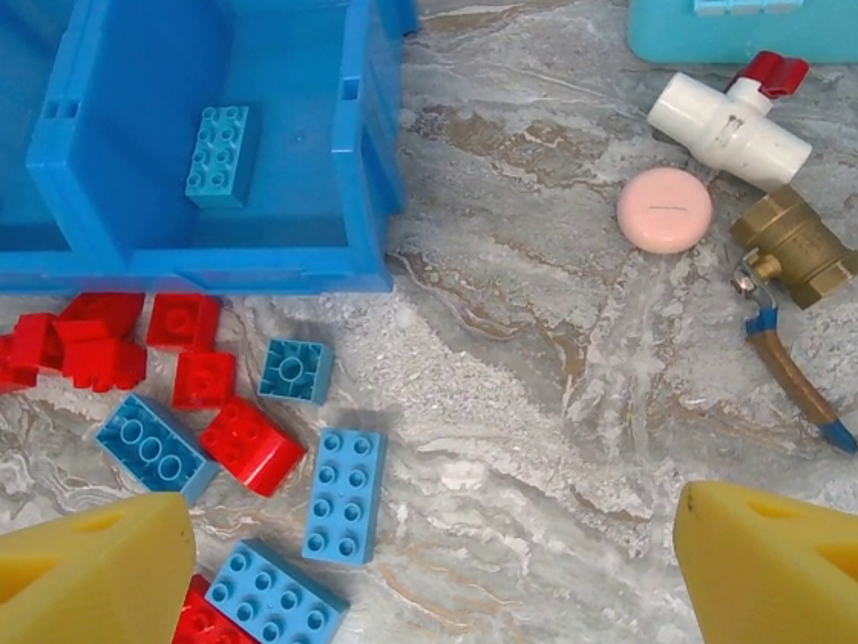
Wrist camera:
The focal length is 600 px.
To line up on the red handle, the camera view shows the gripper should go up.
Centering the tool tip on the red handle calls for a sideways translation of 178 mm to the right.
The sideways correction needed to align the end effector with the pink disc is 128 mm to the right.
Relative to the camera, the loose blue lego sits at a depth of 299 mm.
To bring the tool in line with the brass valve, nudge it right.
